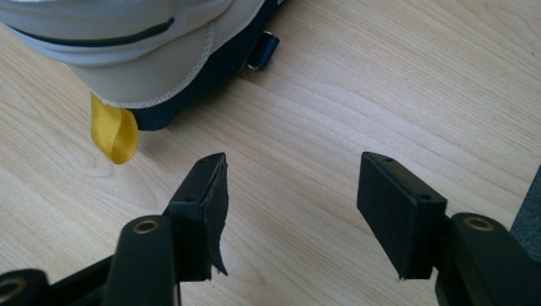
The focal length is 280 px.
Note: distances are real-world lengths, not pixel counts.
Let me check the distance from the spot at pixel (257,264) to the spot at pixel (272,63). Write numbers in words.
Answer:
Thirteen centimetres
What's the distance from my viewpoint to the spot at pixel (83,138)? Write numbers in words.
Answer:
Eighteen centimetres
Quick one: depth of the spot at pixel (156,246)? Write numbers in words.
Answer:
Six centimetres
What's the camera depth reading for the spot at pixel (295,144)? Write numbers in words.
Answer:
Seventeen centimetres
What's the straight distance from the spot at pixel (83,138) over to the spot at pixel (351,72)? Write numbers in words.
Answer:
Eighteen centimetres
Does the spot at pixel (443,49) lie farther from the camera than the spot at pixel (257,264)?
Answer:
Yes
